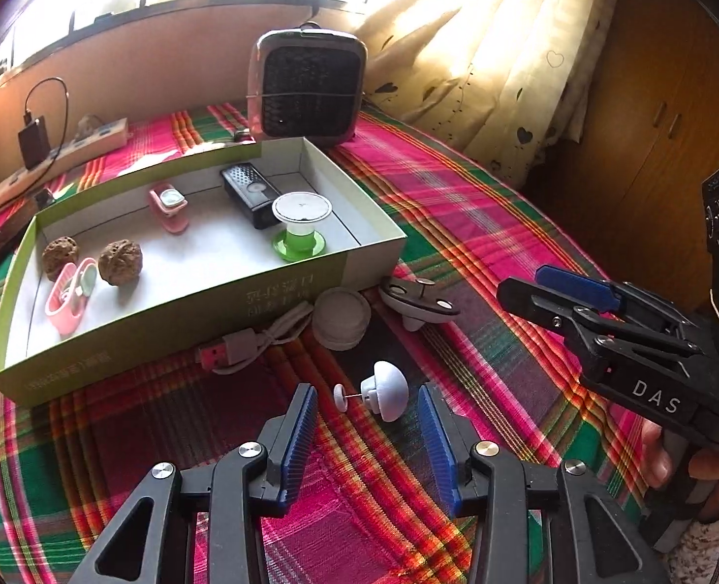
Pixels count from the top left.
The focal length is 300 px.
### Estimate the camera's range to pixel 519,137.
That's 26.7 inches.

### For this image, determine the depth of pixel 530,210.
Roughly 12.6 inches from the viewpoint.

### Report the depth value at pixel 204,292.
I'd estimate 4.3 inches.

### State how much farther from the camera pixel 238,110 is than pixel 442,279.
It's 7.3 inches farther away.

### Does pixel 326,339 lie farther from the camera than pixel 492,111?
no

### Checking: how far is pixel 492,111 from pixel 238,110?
Straight line: 21.8 inches.

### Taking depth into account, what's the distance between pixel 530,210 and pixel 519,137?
Just about 21.4 inches.

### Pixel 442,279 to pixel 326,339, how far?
Just about 3.7 inches.

